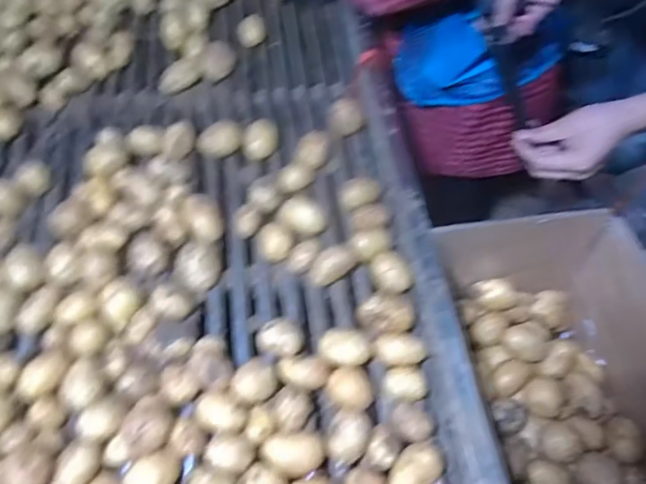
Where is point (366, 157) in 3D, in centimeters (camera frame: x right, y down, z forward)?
(6.3, -12.3, 76.2)

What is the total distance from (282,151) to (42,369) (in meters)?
0.427

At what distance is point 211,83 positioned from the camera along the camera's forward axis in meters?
0.819

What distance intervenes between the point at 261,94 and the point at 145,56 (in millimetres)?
207

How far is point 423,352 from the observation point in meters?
0.580

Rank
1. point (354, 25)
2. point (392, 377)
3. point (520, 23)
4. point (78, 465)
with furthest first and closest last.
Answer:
point (354, 25) → point (520, 23) → point (392, 377) → point (78, 465)

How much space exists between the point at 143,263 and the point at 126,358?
0.370 ft

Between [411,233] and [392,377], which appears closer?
[392,377]

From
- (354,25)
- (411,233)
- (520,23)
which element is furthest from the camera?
(354,25)

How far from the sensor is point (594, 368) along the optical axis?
2.328 feet

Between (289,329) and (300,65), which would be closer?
(289,329)

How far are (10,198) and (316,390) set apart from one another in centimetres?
45.3

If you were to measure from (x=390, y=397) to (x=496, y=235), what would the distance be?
31.0 centimetres

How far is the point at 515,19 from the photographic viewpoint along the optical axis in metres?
0.735

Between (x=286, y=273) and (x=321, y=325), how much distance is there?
0.083m

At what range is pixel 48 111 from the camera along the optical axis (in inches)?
29.51

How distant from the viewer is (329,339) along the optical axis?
0.580 meters

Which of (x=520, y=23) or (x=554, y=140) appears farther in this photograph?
(x=520, y=23)

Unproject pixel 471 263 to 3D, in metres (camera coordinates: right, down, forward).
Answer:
(0.212, 0.030, 0.751)

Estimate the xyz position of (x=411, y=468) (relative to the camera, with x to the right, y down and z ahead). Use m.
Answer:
(0.085, 0.219, 0.505)

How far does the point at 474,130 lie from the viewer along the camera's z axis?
1.027 m

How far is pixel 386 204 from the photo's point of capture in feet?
2.258

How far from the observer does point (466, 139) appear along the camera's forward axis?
103.8 centimetres
